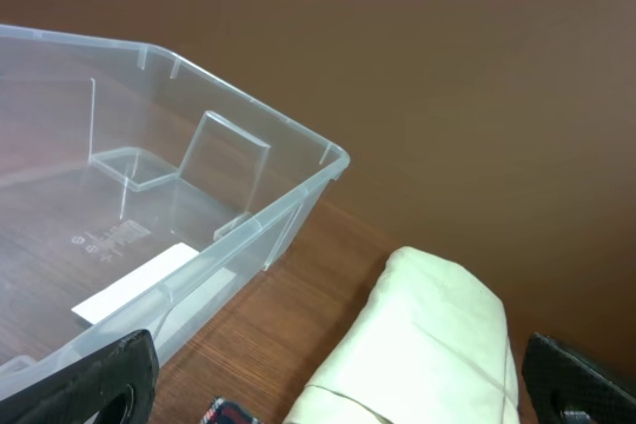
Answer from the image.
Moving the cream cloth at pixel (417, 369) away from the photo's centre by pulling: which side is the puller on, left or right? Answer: right
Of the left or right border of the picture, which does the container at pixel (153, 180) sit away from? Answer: right
